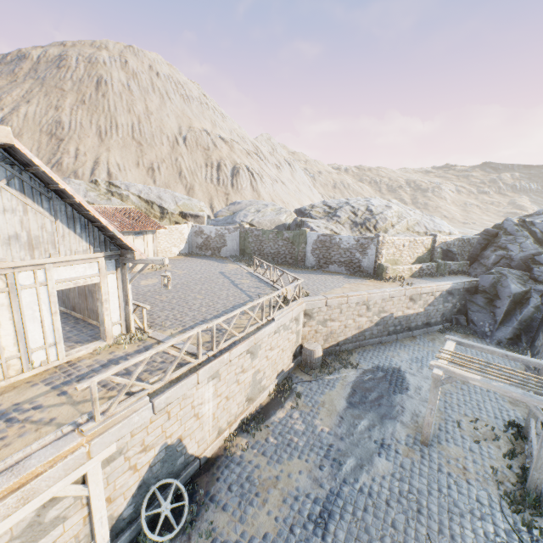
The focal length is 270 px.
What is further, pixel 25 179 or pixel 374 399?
pixel 374 399

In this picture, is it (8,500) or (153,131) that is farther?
(153,131)

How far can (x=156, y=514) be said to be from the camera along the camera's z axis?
7094 millimetres

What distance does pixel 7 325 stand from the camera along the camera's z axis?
22.4 ft

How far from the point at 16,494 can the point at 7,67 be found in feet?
315

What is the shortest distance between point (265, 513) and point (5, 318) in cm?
837

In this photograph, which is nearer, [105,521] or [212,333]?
[105,521]

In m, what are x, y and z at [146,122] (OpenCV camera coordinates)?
(-26.92, -32.03, 58.41)

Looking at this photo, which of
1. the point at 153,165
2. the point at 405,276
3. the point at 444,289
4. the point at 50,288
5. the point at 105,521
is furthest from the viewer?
the point at 153,165

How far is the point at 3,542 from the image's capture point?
442cm

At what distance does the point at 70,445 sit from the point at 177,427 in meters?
2.84

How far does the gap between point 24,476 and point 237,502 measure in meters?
5.25

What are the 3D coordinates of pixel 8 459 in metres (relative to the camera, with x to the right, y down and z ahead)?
(-4.69, 3.36, 4.85)

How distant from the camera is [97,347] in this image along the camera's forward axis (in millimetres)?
8766

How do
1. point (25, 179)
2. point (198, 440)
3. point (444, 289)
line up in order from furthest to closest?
point (444, 289) > point (198, 440) > point (25, 179)

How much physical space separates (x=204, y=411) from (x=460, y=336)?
18036mm

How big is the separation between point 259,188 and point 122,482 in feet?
176

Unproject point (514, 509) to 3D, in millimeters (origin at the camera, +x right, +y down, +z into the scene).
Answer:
(6603, 6465, 7375)

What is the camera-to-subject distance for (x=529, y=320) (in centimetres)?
1691

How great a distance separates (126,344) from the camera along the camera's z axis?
29.3ft

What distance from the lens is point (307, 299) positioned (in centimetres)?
1427

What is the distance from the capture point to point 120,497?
6.20m

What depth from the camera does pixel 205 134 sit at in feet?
208
